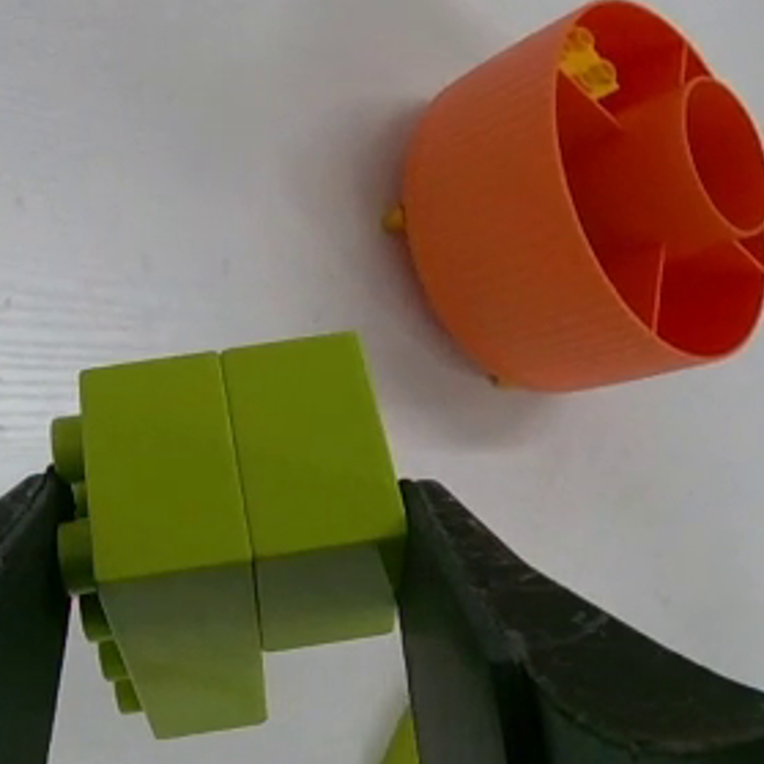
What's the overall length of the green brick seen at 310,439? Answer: approx. 42 mm
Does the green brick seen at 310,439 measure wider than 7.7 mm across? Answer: yes
